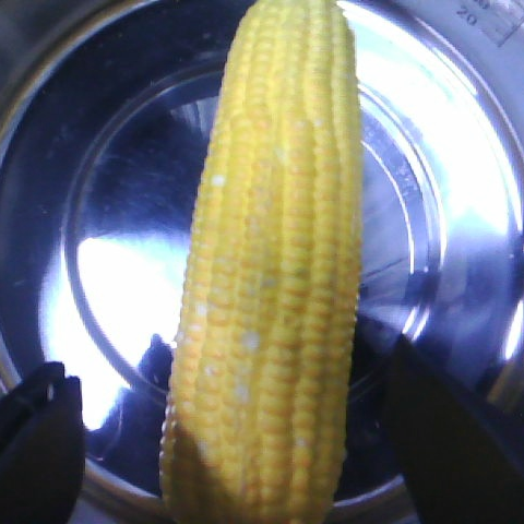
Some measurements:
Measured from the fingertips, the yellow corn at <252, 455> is 0.6in away.
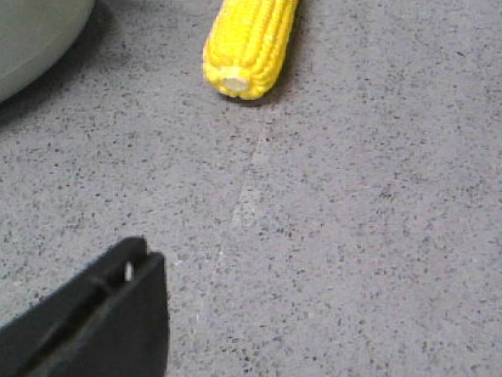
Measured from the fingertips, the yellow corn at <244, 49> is 10.5in away.
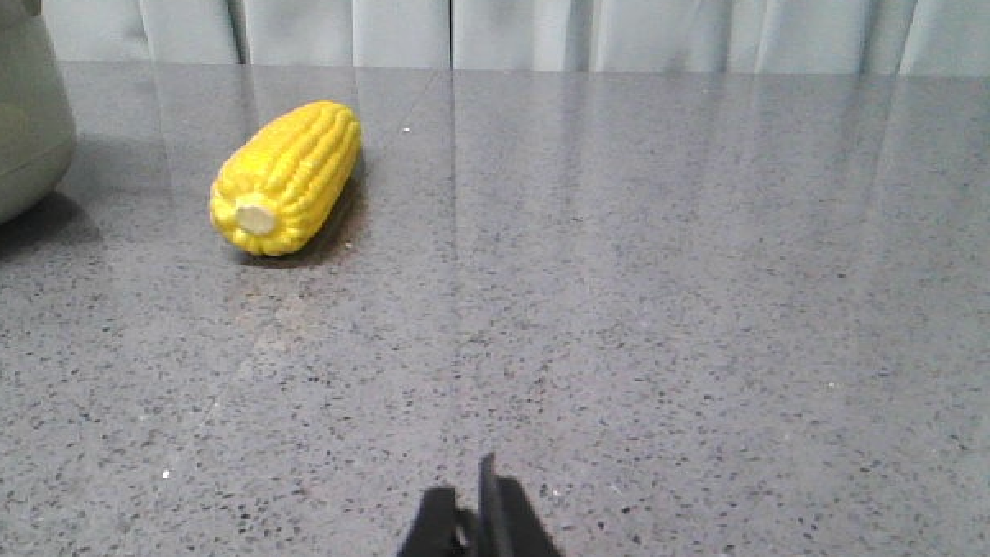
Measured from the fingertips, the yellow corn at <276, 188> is 10.4in away.
